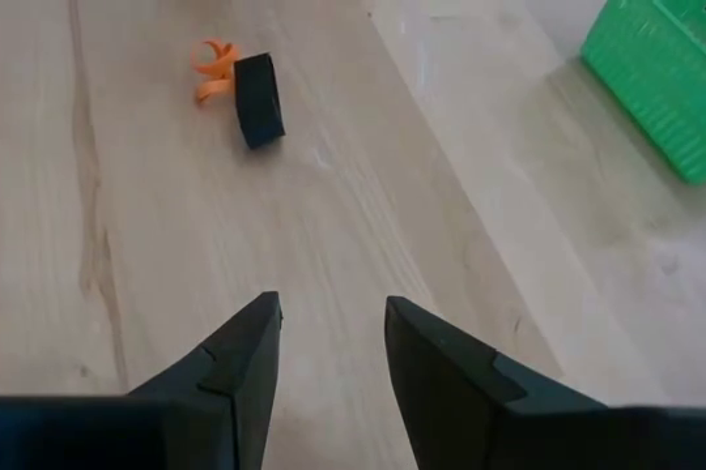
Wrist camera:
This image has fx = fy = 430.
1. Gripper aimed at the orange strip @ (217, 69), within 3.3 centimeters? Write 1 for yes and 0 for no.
0
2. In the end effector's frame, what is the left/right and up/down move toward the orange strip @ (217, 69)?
5.5 centimeters to the left; 6.0 centimeters up
